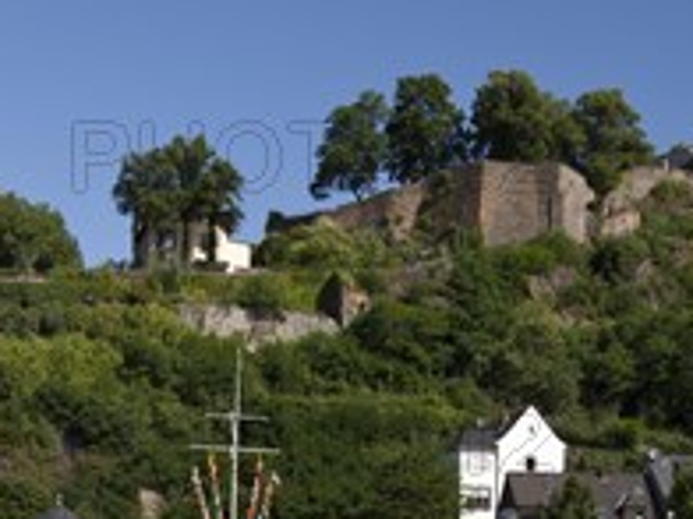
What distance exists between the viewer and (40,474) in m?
73.0

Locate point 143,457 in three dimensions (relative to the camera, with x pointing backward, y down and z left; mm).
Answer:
(-75412, 7432, 7620)

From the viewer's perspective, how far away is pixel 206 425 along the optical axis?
78576 millimetres

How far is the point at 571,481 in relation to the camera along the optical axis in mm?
69901

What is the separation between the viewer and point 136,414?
77.5 meters

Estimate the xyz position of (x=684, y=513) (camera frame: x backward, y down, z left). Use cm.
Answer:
(-6921, 885, -1174)

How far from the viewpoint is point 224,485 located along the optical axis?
245 feet

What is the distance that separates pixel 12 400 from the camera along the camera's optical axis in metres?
77.4

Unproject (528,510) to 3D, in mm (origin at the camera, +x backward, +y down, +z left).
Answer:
(-75114, 9445, -6853)

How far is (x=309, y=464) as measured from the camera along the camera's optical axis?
7730 cm

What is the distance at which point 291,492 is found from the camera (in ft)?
246

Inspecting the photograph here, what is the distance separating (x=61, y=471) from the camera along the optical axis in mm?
74429
